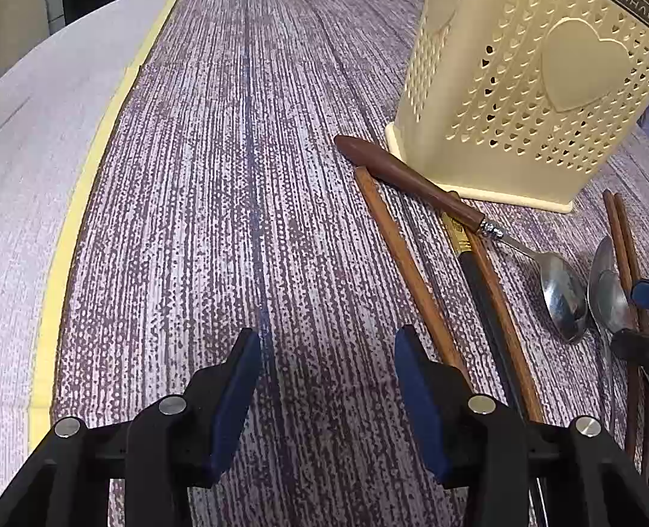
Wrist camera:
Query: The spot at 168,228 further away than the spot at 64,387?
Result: Yes.
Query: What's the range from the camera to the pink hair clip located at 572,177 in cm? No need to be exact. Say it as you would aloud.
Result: Pink hair clip not found.
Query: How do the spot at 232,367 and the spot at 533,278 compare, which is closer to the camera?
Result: The spot at 232,367.
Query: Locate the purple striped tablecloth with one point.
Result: 219,174
